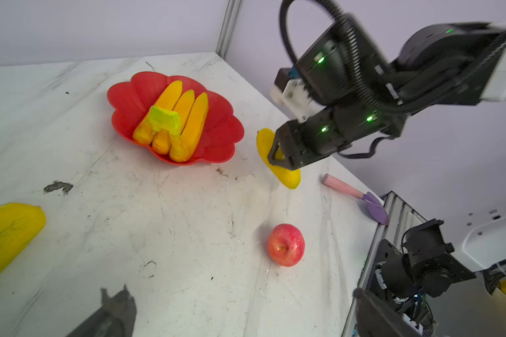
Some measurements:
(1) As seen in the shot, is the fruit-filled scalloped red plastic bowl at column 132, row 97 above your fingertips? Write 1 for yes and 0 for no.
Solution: 1.
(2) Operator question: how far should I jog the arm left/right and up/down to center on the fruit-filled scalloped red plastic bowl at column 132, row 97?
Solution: Left: 21.3 cm; up: 2.8 cm.
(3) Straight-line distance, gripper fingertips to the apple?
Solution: 26.2 cm.
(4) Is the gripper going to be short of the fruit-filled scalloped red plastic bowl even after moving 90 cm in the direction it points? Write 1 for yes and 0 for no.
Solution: 0
